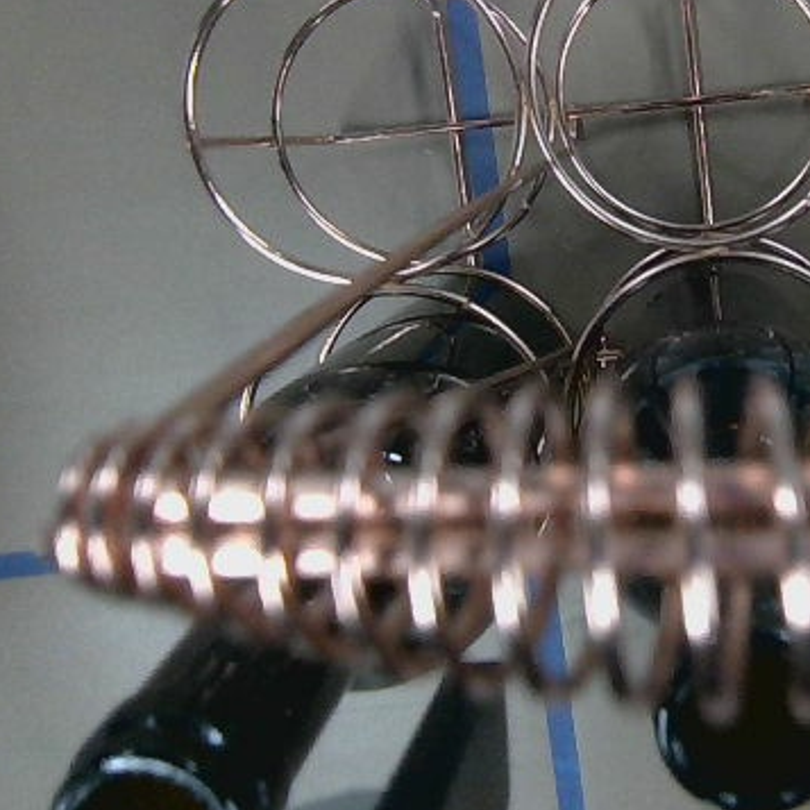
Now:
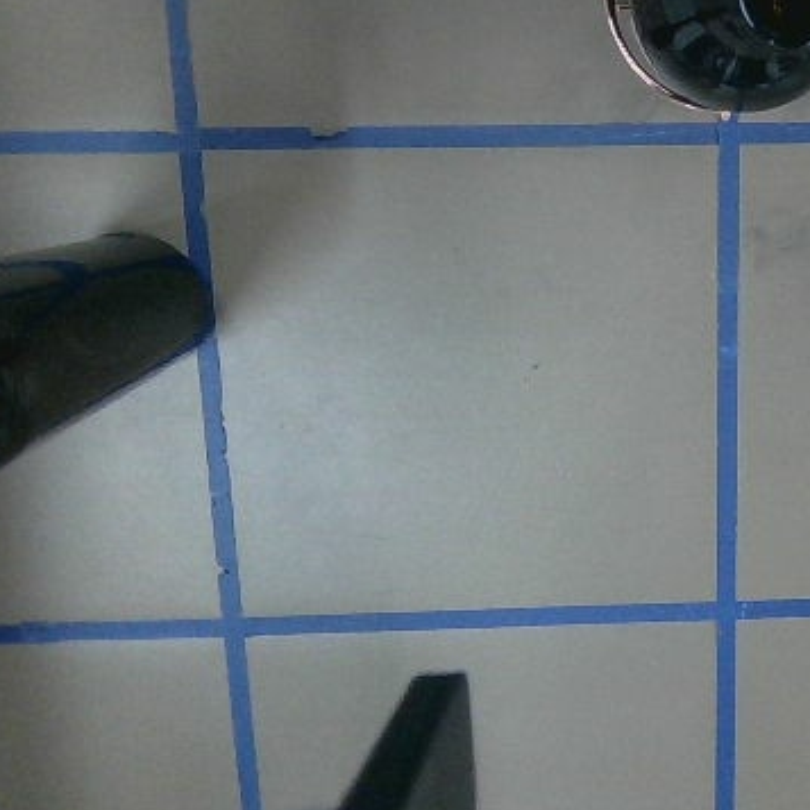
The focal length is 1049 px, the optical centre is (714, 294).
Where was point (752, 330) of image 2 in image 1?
[592, 736]
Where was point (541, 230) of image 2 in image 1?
hidden
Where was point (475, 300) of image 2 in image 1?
hidden
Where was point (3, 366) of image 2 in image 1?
out of view
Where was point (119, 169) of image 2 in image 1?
out of view
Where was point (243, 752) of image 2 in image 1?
out of view
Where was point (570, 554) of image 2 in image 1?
out of view
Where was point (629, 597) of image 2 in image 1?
out of view
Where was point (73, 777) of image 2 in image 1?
out of view
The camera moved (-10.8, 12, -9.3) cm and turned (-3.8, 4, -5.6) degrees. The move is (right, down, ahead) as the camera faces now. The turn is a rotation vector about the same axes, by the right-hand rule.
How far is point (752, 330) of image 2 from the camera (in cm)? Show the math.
Same point in image 1: (592, 736)
Lens distortion: small
With the camera's turn undone = (592, 736) rotated by (3.8, -4, 5.6) degrees = (482, 644)
Parallax in y = 644 - 330 = 314 px
Pixels from centre = 644 - 294 = 350 px
Depth = (focal length * move down - pixels from centre * move ahead) / parallax = (1049 * 12 - 350 * (-9.3)) / 314 = (12588 - (-3255)) / 314 = 15843 / 314 = 50.5 cm
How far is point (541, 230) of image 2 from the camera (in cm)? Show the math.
Same point in image 1: hidden, so can't triangulate
Depth ≈ 48.8 cm
